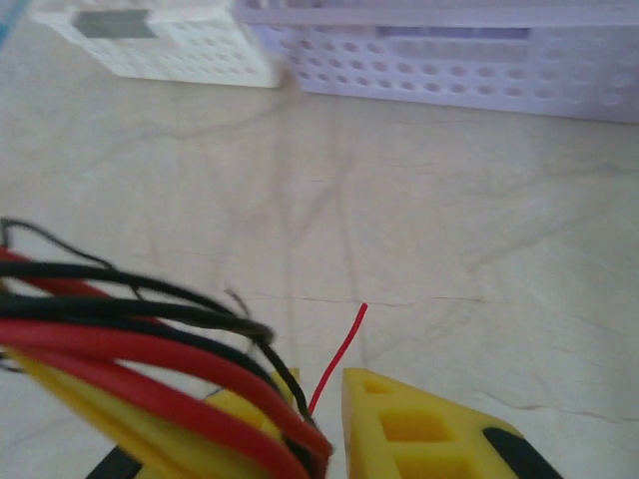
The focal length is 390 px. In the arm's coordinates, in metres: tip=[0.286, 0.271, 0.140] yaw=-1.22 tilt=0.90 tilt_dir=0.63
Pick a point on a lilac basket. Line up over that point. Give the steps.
Lilac basket: at (546, 57)
Spot straight below the gripper: (321, 388)
Gap right in the image ≈ 0.088 m
Gap up in the image ≈ 0.142 m
Image right, in the arm's axes = (cos(yaw), sin(yaw)) = (cos(-1.22), sin(-1.22)) = (0.344, -0.939)
Image up, in the arm's axes = (-sin(yaw), cos(yaw)) = (0.939, 0.344)
Move = gap right × image right + gap up × image up = 0.088 × (0.344, -0.939) + 0.142 × (0.939, 0.344) = (0.164, -0.034) m
Target = tip + move = (0.286, 0.271) + (0.164, -0.034) = (0.450, 0.237) m
Length of the move = √(0.164² + (-0.034)²) = 0.167 m
Lined up to begin with (within 0.02 m)? 0.167 ≥ 0.02, so no
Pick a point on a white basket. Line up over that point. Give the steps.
White basket: at (181, 40)
Spot straight below the gripper: (321, 388)
Gap right in the image ≈ -0.117 m
Gap up in the image ≈ 0.226 m
Image right, in the arm's axes = (cos(yaw), sin(yaw)) = (cos(-1.22), sin(-1.22)) = (0.344, -0.939)
Image up, in the arm's axes = (-sin(yaw), cos(yaw)) = (0.939, 0.344)
Move = gap right × image right + gap up × image up = -0.117 × (0.344, -0.939) + 0.226 × (0.939, 0.344) = (0.172, 0.188) m
Target = tip + move = (0.286, 0.271) + (0.172, 0.188) = (0.458, 0.459) m
Length of the move = √(0.172² + 0.188²) = 0.255 m
Lined up to begin with (within 0.02 m)? 0.255 ≥ 0.02, so no
